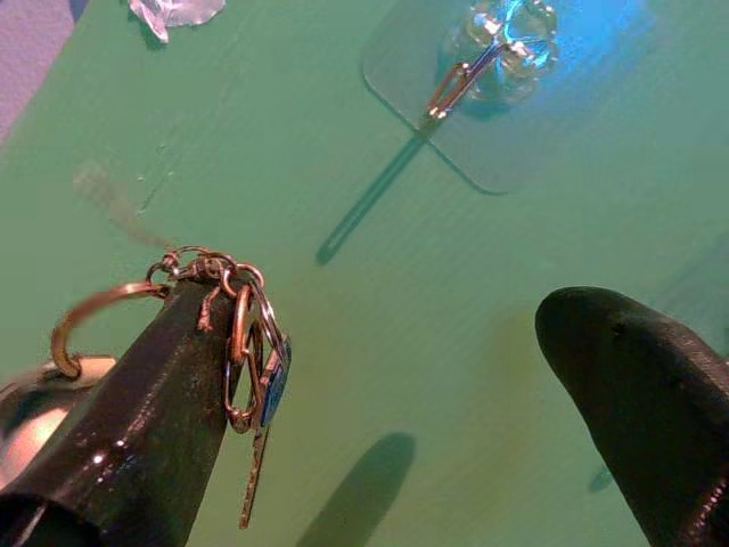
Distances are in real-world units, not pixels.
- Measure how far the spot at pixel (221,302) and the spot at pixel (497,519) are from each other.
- approximately 104 mm
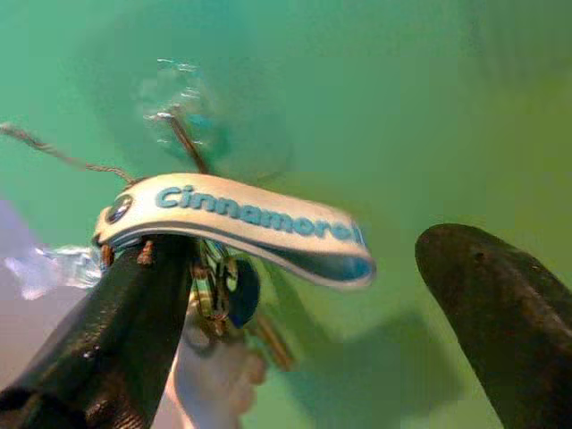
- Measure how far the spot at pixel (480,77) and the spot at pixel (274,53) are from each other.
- approximately 47 mm
